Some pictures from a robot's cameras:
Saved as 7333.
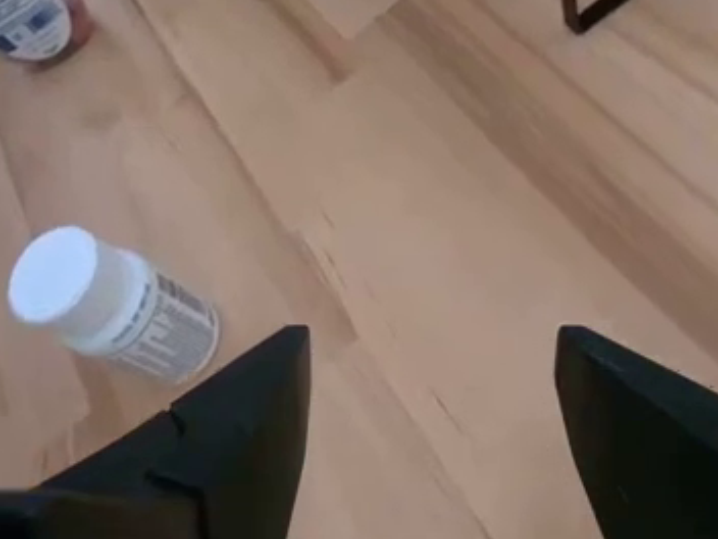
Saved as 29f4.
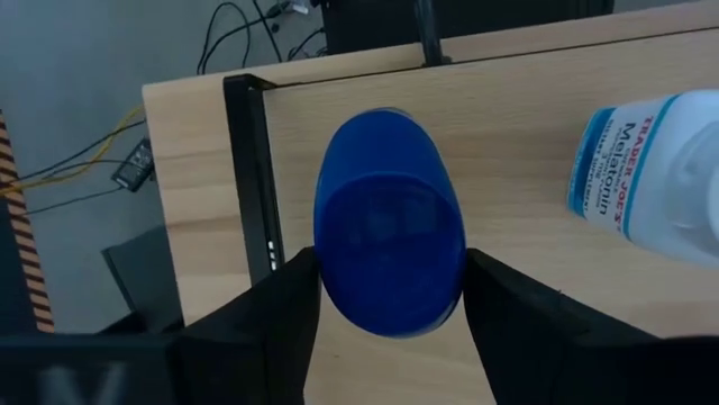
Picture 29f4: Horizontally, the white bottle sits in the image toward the right.
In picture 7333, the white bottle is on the left.
